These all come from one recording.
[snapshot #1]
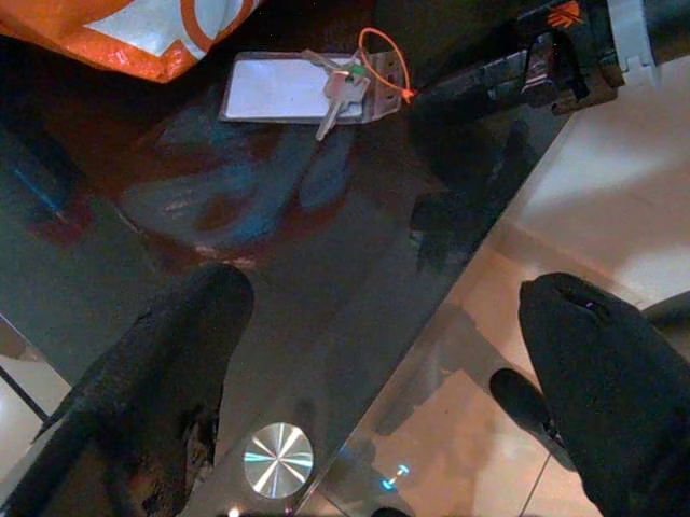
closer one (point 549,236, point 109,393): point 109,393
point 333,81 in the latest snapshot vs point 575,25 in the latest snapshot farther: point 333,81 in the latest snapshot
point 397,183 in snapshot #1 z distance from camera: 26.1 centimeters
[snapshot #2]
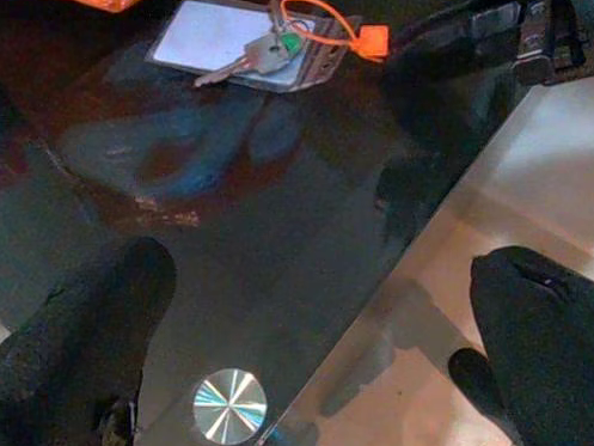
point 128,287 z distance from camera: 8.0 centimeters
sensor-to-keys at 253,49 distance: 28.8 centimeters
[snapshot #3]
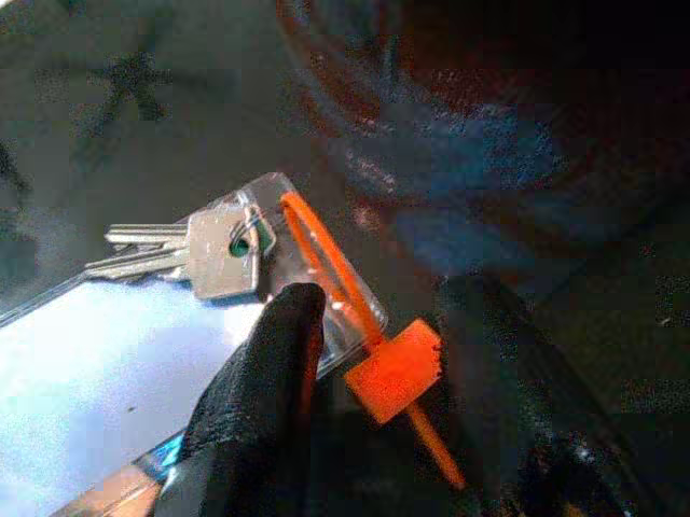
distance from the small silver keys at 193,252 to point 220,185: 3.4 centimeters
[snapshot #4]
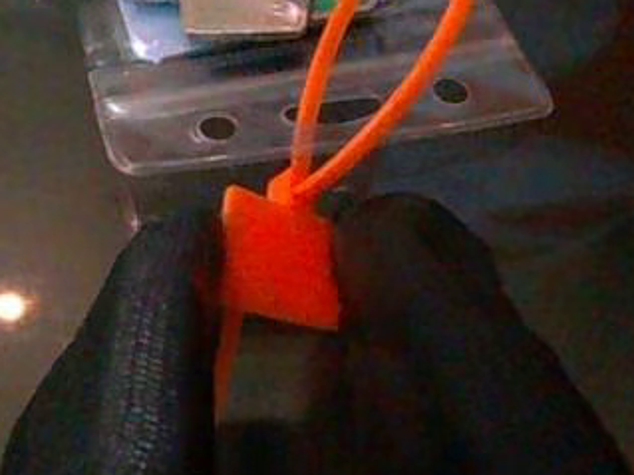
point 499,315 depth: 7.8 centimeters
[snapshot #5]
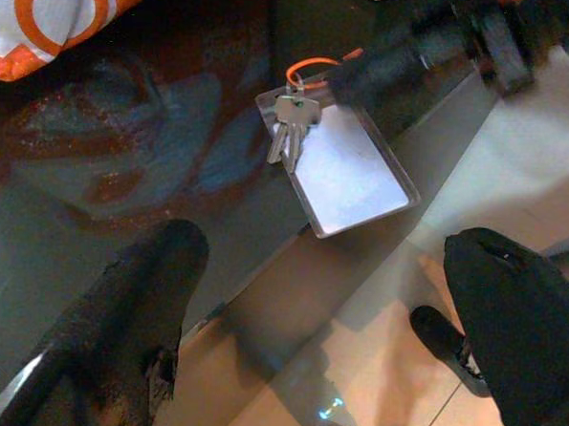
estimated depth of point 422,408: 67.7 centimeters
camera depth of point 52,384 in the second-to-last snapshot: 7.0 centimeters
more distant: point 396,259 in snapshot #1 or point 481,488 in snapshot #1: point 481,488 in snapshot #1
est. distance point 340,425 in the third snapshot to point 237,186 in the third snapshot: 8.4 centimeters
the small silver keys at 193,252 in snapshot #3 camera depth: 12.3 centimeters
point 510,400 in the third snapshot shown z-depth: 6.6 centimeters
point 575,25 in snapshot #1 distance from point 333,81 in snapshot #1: 14.0 centimeters
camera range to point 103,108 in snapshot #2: 28.5 centimeters
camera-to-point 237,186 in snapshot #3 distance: 14.7 centimeters
